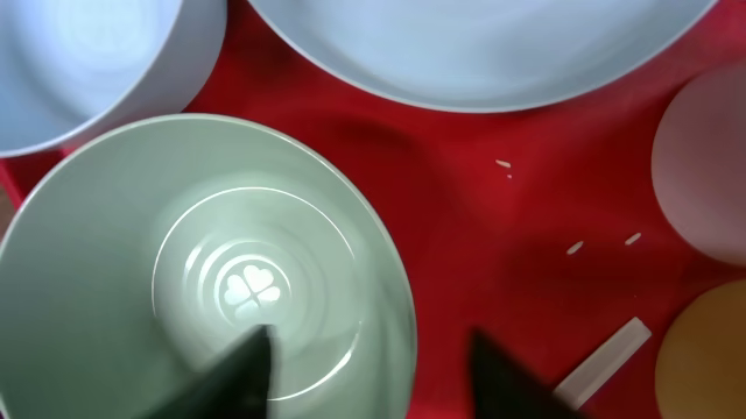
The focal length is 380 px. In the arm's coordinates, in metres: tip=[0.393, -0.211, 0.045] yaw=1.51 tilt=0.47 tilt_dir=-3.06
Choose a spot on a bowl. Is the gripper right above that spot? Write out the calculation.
Bowl: at (195, 233)
Spot straight below the gripper: (378, 306)
Offset right in the picture ≈ -0.075 m
Offset up in the picture ≈ 0.026 m
Picture right, in the arm's axes = (cos(yaw), sin(yaw)) = (cos(1.51), sin(1.51)) = (0.061, 0.998)
Picture up, in the arm's axes = (-sin(yaw), cos(yaw)) = (-0.998, 0.061)
Move = offset right · picture right + offset up · picture up = -0.075 · (0.061, 0.998) + 0.026 · (-0.998, 0.061) = (-0.031, -0.073) m
Goal = tip + move = (0.393, -0.211) + (-0.031, -0.073) = (0.362, -0.284) m
Length of the move = √((-0.031)² + (-0.073)²) = 0.079 m
Lined up (within 0.02 m)? 0.079 ≥ 0.02, so no
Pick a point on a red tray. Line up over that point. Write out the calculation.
Red tray: at (485, 227)
Spot straight below the gripper: (378, 306)
Offset right in the picture ≈ 0.040 m
Offset up in the picture ≈ 0.029 m
Picture right, in the arm's axes = (cos(yaw), sin(yaw)) = (cos(1.51), sin(1.51)) = (0.061, 0.998)
Picture up, in the arm's axes = (-sin(yaw), cos(yaw)) = (-0.998, 0.061)
Move = offset right · picture right + offset up · picture up = 0.040 · (0.061, 0.998) + 0.029 · (-0.998, 0.061) = (-0.027, 0.042) m
Goal = tip + move = (0.393, -0.211) + (-0.027, 0.042) = (0.366, -0.169) m
Length of the move = √((-0.027)² + 0.042²) = 0.050 m
Lined up before the move (within 0.02 m)? 0.050 ≥ 0.02, so no
